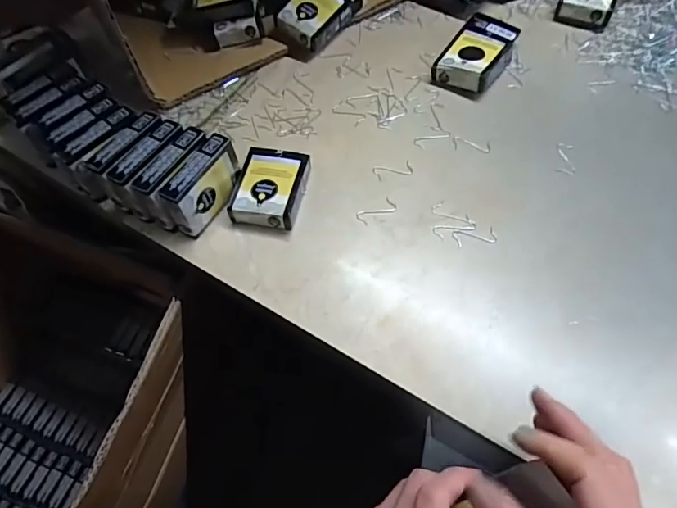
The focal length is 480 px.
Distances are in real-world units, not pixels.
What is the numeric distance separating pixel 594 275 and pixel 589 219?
0.05 meters

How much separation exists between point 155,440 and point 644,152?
0.53 meters

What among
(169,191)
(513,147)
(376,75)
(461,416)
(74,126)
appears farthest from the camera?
(376,75)

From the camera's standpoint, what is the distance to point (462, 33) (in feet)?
1.66

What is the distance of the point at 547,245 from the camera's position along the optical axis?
0.40 m

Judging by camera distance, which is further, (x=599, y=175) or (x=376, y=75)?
(x=376, y=75)

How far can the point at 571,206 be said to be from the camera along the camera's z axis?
1.364ft

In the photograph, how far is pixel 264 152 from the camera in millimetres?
431

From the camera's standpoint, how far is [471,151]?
1.478 ft

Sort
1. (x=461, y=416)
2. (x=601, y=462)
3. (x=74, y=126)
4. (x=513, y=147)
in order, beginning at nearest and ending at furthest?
1. (x=601, y=462)
2. (x=461, y=416)
3. (x=74, y=126)
4. (x=513, y=147)

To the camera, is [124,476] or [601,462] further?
[124,476]

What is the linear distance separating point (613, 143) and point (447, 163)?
152 mm

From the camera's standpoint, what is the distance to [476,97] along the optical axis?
0.48 meters

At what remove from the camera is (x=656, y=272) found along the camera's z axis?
0.39 meters

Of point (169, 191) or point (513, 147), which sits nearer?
point (169, 191)

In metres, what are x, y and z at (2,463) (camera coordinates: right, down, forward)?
(-0.461, 0.287, 0.637)

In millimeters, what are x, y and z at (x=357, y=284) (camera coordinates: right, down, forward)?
(15, 25, 382)

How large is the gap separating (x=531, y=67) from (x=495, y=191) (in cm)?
16.7

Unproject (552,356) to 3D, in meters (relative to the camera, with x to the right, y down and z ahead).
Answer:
(0.155, 0.074, 0.348)

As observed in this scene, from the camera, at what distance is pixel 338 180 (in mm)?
439

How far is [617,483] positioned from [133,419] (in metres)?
0.35

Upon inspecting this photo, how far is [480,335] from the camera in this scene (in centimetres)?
36.0

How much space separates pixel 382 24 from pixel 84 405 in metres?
0.63
